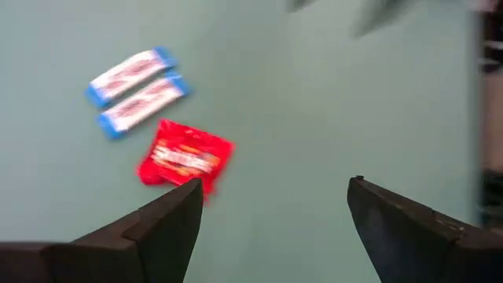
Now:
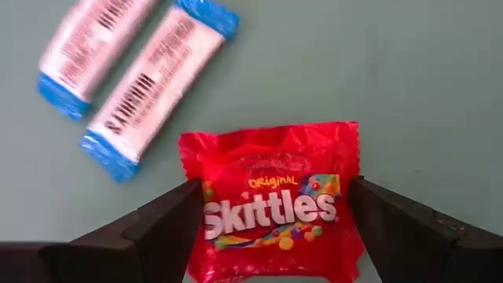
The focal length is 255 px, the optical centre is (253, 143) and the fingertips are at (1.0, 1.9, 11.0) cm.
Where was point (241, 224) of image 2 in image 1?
[170, 159]
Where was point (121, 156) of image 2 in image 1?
[117, 127]
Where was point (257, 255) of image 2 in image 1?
[171, 172]
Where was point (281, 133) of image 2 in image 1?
[202, 134]
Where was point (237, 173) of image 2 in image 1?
[177, 140]
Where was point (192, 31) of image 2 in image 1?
[170, 88]
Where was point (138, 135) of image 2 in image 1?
[129, 120]
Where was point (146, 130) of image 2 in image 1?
[134, 119]
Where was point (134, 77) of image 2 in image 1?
[136, 97]
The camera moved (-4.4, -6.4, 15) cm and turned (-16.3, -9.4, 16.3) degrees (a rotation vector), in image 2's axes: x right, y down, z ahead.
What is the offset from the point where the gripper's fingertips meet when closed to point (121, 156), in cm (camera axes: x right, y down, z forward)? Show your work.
In image 1: (117, 127)
Lens distortion: small
With the camera's turn undone = (117, 127) rotated by (16.3, 9.4, -16.3) degrees = (154, 89)
Parallax in y = 89 - 156 = -67 px
Pixels from centre = 89 - 143 = -54 px
Depth = (focal length * move down - pixels from centre * move ahead) / parallax = (255 * (-6.4) - (-54) * 15) / (-67) = (-1632 - (-810)) / (-67) = -822 / (-67) = 12.3 cm
Right of the camera = (x - centre x) * depth / focal length = (121 - 253) * 12.3 / 255 = -6.4 cm
Down from the camera = (y - centre y) * depth / focal length = (156 - 143) * 12.3 / 255 = 0.6 cm
From the fingertips = (right, down, depth) - fingertips = (-6.4, 0.6, 12.3) - (1.0, 1.9, 11.0) = (-7.4, -1.3, 1.3) cm
If I closed now, would that point be between the fingertips? no
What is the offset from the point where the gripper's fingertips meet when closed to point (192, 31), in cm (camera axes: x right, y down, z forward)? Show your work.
In image 1: (170, 88)
Lens distortion: small
With the camera's turn undone = (170, 88) rotated by (16.3, 9.4, -16.3) degrees = (185, 32)
Parallax in x = 185 - 192 = -7 px, too small to triangulate
Depth ≈ 12.1 cm
Right of the camera = (x - centre x) * depth / focal length = (192 - 253) * 12.1 / 255 = -2.9 cm
Down from the camera = (y - centre y) * depth / focal length = (31 - 143) * 12.1 / 255 = -5.3 cm
From the fingertips = (right, down, depth) - fingertips = (-2.9, -5.3, 12.1) - (1.0, 1.9, 11.0) = (-3.9, -7.2, 1.1) cm
If I closed now, would that point be between the fingertips? no
